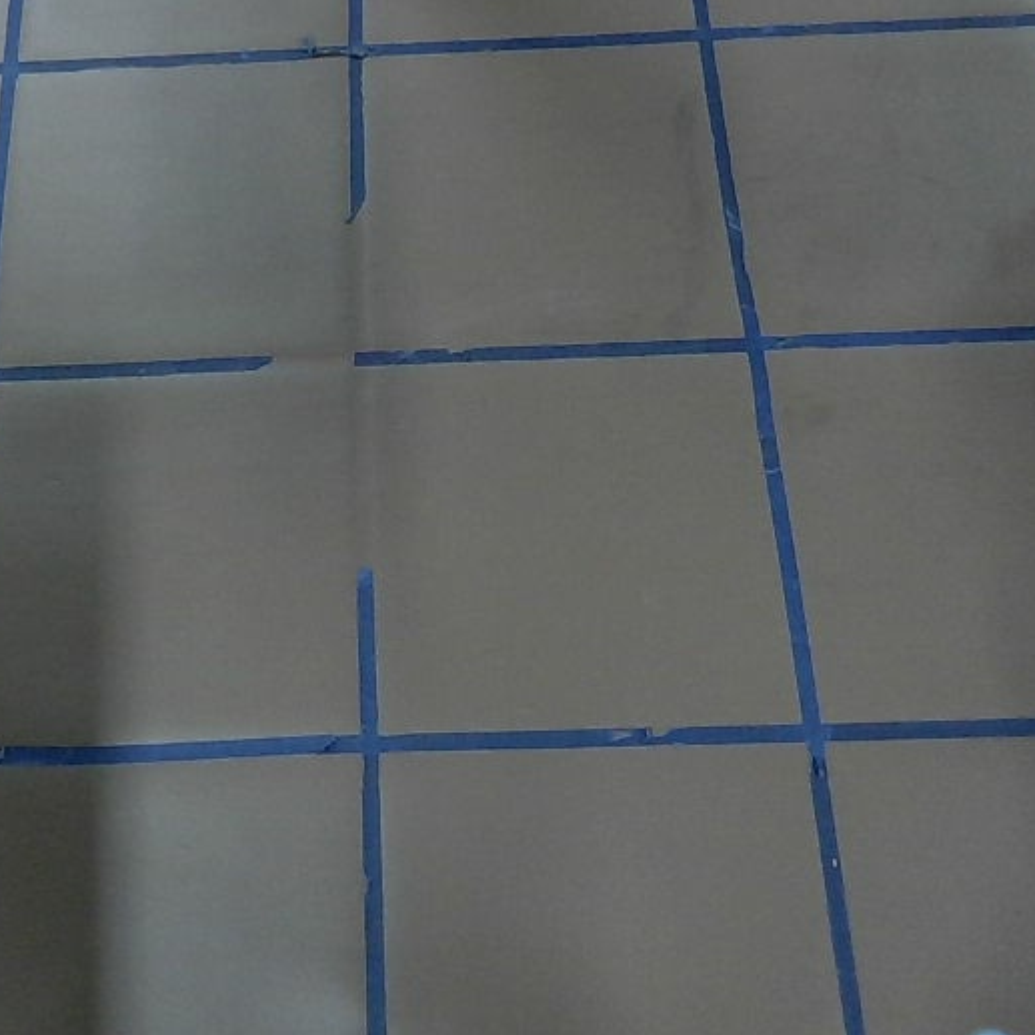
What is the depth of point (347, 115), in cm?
95.7
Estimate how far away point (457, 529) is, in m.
0.83
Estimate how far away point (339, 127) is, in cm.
95.4
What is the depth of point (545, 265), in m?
0.90
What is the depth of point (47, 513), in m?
0.85
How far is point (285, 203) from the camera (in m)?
0.94
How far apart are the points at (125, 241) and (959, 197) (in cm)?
54.6
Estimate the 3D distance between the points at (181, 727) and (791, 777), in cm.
34.0
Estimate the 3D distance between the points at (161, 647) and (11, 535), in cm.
11.8
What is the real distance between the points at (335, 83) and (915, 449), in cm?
44.8
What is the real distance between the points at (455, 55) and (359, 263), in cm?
17.9
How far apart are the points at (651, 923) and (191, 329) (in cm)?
44.3
